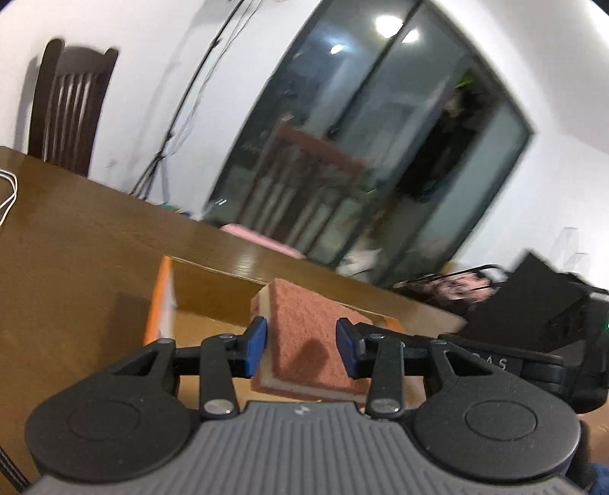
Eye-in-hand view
Taking depth into account, the sponge @ (305,343) and the spot at pixel (223,191) are 193.6 centimeters apart.
The estimated depth of the sponge @ (305,343) from the camera is 14.2 centimeters.
Relative to the camera, the spot at pixel (87,282) sits at a depth of 25.7 centimeters.
The direct distance between the spot at pixel (244,296) and the spot at pixel (474,289) works out to 211.5 centimeters.
In the real scene, the spot at pixel (176,214) and the spot at pixel (308,117) are separated by 157.1 centimeters, point to point.
The spot at pixel (474,289) is at a depth of 190.6 centimeters.
The spot at pixel (243,23) appears at a camera distance of 120.4 centimeters.
